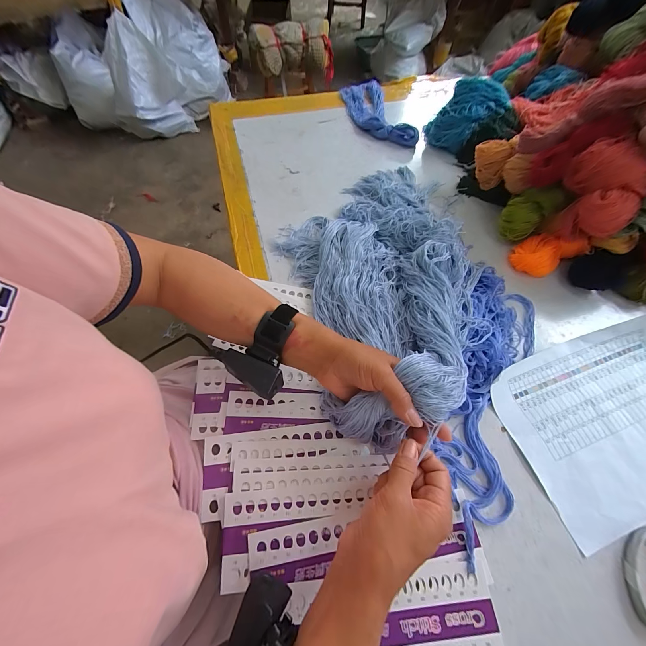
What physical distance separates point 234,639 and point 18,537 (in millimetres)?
175

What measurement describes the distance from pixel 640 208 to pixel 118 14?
2.042 meters

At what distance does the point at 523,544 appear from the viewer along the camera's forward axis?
0.297 meters

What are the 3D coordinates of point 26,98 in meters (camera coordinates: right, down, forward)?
(-1.839, -1.392, 1.695)

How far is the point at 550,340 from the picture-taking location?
0.412 metres

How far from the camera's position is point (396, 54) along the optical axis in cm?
177.3

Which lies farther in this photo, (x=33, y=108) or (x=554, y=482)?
(x=33, y=108)

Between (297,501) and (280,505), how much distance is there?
0.019m

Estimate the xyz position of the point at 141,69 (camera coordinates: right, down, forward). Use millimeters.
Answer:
(-920, -1285, 1385)

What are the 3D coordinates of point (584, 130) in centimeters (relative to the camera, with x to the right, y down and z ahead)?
(37.3, -27.4, 39.1)

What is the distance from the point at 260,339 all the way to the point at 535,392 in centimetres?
37.5

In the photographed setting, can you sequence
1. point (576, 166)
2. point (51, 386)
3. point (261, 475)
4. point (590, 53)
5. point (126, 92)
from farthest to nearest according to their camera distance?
point (126, 92) > point (590, 53) > point (576, 166) > point (261, 475) > point (51, 386)

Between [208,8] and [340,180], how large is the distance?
6.679ft

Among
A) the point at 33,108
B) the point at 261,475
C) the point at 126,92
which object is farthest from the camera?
the point at 33,108

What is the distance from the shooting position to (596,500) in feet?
1.043

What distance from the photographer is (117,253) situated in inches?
9.52

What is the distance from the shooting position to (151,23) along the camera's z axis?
154.2 centimetres

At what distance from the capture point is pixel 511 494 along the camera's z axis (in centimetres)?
31.3

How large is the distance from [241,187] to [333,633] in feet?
2.095

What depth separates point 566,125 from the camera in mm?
414

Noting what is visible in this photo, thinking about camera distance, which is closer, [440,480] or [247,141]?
[440,480]

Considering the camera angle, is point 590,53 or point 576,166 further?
point 590,53

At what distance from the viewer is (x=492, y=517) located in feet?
0.995
